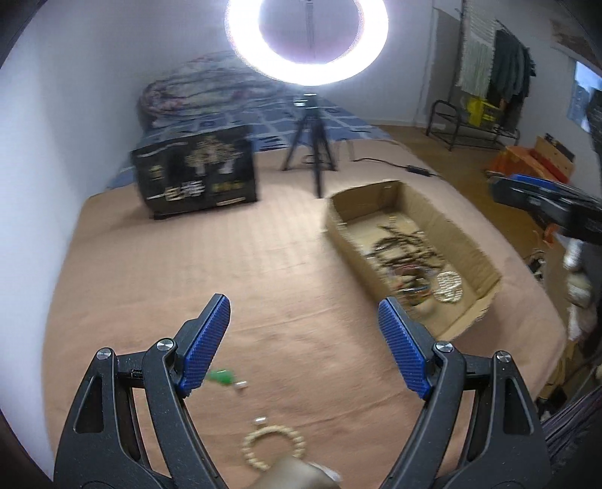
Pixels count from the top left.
Compare the depth of the surface at (151, 265) and the surface at (161, 73). Which is farther?
(A) the surface at (151, 265)
(B) the surface at (161, 73)
=> (B)
Assess if the surface at (455, 170) is at a larger distance from the camera than the surface at (312, 398).
(A) No
(B) Yes
=> (B)
camera to the surface at (476, 107) longer than camera to the surface at (162, 158)?
(A) No
(B) Yes
=> (B)
Depth estimate for the surface at (344, 242), please.
(A) 19.6 cm
(B) 12.1 cm
(C) 7.5 cm
(D) 31.6 cm
=> (D)
Estimate, in the real 3D scene, the distance from the surface at (162, 158) to the surface at (151, 265).
(A) 40.6 cm
(B) 8.7 cm
(C) 18.8 cm
(D) 87.6 cm
=> (C)
So how far is the surface at (161, 73) from the surface at (312, 398)?
(A) 31.0 cm
(B) 62.4 cm
(C) 15.4 cm
(D) 125.5 cm
=> (D)
